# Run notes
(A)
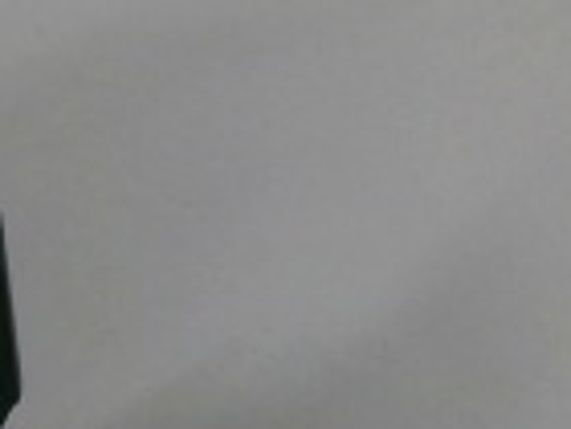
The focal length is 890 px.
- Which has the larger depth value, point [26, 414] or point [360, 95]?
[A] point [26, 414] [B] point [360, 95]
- B
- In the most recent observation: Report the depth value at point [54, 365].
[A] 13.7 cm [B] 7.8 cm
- A
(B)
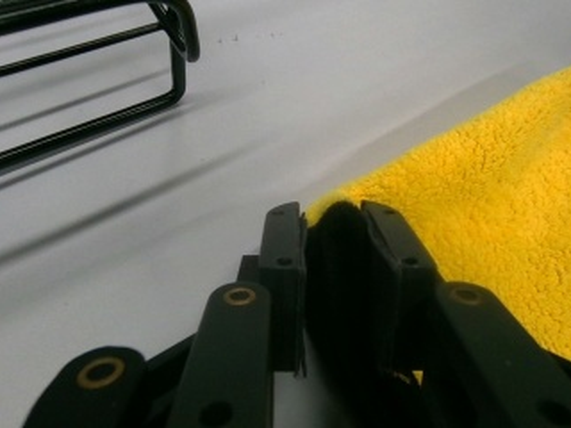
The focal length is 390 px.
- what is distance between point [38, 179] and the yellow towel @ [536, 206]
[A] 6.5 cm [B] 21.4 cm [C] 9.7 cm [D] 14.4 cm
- D
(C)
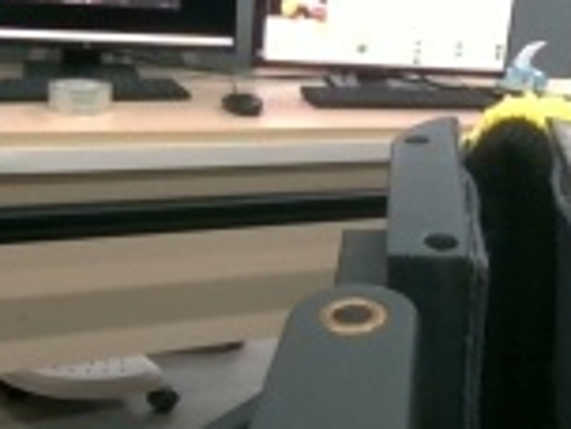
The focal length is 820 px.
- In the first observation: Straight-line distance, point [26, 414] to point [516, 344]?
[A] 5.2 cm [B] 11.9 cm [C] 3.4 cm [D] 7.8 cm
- D
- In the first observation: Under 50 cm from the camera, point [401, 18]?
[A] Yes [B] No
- A
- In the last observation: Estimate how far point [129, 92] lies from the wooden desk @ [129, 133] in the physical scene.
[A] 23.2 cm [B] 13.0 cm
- A
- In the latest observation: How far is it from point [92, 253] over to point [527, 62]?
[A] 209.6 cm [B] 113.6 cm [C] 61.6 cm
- B
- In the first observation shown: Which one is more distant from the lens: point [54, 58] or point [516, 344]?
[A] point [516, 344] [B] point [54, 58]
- B
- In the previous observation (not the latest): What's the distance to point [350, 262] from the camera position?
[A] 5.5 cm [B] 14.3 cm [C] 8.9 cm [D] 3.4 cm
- C
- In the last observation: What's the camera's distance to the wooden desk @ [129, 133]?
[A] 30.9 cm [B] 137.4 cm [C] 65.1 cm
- B
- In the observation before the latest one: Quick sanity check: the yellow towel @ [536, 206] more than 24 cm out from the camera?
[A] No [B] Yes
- A
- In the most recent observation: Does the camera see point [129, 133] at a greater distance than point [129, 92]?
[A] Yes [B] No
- B
